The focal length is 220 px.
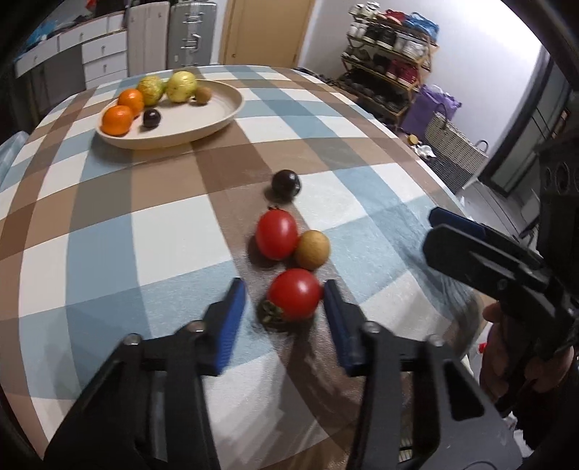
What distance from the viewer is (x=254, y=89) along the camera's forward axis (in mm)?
402

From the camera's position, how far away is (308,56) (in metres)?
2.442

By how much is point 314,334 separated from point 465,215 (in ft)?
1.149

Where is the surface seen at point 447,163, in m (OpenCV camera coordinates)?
(0.917, -0.355, 0.960)

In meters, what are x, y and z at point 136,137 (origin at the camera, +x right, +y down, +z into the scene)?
(-0.194, -0.119, 0.230)

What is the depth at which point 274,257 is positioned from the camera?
0.162m

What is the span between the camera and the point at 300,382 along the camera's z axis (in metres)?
0.120

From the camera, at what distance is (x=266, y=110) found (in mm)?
337

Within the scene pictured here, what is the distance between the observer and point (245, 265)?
0.541ft

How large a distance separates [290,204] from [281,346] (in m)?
0.129

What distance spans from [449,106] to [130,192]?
1704 millimetres

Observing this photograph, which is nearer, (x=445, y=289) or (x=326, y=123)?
(x=445, y=289)

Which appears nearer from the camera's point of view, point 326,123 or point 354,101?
point 326,123

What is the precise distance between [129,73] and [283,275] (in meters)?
2.074

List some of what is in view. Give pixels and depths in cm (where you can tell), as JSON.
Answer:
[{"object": "checked tablecloth", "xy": [109, 231], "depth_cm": 15.1}, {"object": "beige plate", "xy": [217, 119]}, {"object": "dark plum", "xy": [286, 183], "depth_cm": 20.4}, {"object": "small tan fruit", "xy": [312, 250], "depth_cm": 15.9}]

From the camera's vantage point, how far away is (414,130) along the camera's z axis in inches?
50.98

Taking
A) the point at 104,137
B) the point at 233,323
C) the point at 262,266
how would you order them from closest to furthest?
1. the point at 233,323
2. the point at 262,266
3. the point at 104,137

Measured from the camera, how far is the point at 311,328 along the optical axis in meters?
0.145
